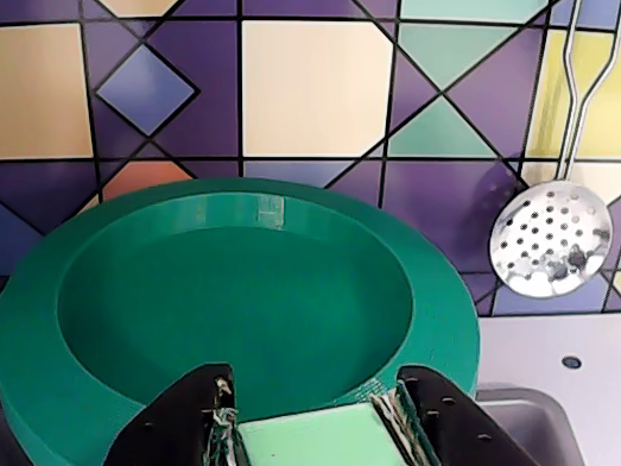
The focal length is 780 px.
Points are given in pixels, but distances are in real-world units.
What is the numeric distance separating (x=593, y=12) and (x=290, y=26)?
0.407 feet

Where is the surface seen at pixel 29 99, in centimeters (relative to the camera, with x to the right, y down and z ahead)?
(-11.4, -5.4, 31.0)

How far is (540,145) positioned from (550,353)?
10.3 cm

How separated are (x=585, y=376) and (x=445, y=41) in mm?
169

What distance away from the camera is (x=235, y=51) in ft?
1.004

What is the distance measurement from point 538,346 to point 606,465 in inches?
3.18

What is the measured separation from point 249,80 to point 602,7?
0.482 ft

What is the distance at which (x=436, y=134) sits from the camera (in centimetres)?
33.3

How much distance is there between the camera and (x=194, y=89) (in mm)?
313

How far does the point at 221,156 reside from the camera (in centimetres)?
33.0

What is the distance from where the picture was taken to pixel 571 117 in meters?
0.329

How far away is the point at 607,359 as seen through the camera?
36.5 cm

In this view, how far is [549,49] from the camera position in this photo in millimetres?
316

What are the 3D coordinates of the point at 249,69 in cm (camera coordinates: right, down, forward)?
(-2.4, -6.5, 31.0)

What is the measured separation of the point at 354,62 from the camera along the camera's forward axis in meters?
0.312

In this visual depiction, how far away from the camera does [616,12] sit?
0.310 meters

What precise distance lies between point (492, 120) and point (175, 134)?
0.135m

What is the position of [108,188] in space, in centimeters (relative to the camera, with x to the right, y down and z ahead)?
(-8.7, -1.9, 33.5)
